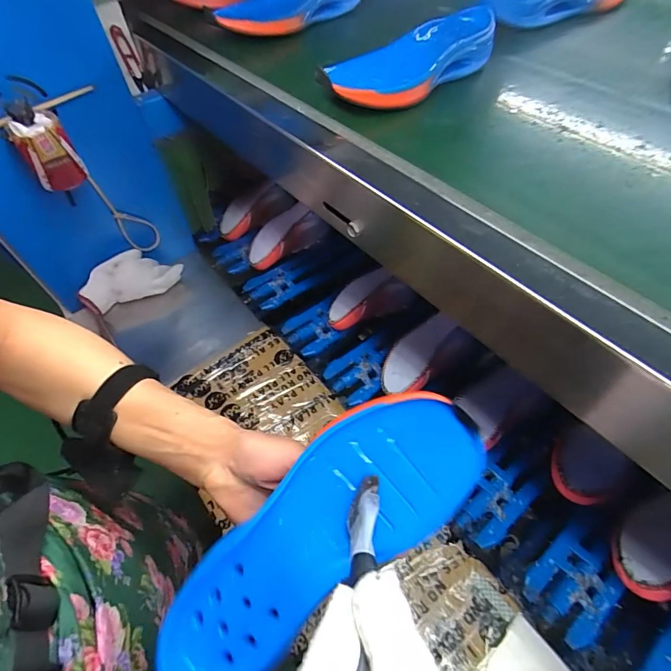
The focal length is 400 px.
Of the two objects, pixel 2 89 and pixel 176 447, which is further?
pixel 2 89

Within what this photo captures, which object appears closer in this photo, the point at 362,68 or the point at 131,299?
the point at 362,68

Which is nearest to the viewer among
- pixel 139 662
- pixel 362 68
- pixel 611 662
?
pixel 139 662

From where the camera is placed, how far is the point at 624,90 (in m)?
0.441

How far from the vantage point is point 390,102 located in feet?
1.392

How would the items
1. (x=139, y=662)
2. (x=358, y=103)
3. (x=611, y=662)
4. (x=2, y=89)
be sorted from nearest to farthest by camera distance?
(x=139, y=662), (x=358, y=103), (x=2, y=89), (x=611, y=662)

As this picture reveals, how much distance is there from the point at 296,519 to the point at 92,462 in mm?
209

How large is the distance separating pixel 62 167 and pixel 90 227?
6.01 inches

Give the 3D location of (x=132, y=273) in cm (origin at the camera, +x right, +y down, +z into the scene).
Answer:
(-38.3, -11.6, 76.2)

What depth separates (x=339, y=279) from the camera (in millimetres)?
838

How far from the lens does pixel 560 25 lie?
566 millimetres

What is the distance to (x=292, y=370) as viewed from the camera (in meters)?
0.684

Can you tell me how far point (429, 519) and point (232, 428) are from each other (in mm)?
166

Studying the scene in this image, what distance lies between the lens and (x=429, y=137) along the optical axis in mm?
415

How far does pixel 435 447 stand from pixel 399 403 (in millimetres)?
38

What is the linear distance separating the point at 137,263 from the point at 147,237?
0.191 ft

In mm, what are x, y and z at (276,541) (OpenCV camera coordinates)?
(-41, 142, 278)

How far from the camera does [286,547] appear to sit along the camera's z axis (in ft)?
0.906

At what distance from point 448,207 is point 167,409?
28.6cm

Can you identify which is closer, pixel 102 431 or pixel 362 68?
pixel 102 431

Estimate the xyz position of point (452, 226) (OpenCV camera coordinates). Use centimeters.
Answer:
(9.2, -8.6, 31.6)

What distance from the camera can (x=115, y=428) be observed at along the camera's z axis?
33.0 centimetres

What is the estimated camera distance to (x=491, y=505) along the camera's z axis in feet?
1.891
